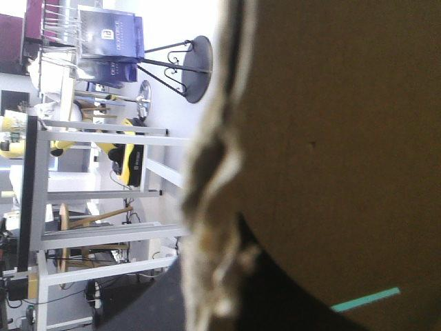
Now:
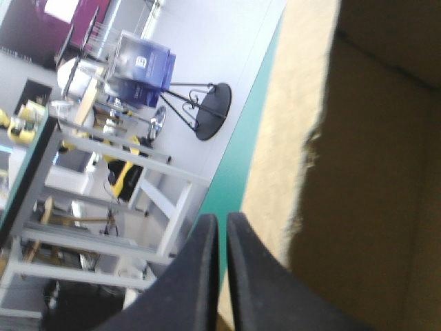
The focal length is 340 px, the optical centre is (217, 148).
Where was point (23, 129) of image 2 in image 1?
[11, 142]
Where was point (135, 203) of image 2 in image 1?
[147, 185]
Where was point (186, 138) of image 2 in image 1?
[178, 106]
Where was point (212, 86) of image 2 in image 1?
[189, 43]
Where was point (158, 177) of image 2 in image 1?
[161, 153]
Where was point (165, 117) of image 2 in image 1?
[151, 91]
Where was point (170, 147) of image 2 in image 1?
[164, 120]
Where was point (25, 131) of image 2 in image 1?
[14, 142]
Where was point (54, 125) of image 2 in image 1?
[36, 124]
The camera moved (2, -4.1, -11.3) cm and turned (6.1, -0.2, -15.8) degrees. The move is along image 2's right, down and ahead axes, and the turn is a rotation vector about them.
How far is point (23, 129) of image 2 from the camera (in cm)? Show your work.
Same point in image 1: (11, 142)
Lens distortion: small
Corrected for the turn = (11, 142) rotated by (-6.1, 0.2, 15.8) degrees = (18, 122)
Disparity in y = 122 - 129 = -7 px, too small to triangulate
Estimated depth ≈ 320.4 cm
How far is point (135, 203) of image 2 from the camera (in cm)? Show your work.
Same point in image 1: (147, 185)
Lens distortion: small
Corrected for the turn = (147, 185) rotated by (-6.1, 0.2, 15.8) degrees = (135, 201)
Disparity in y = 201 - 203 = -2 px, too small to triangulate
Estimated depth ≈ 351.2 cm
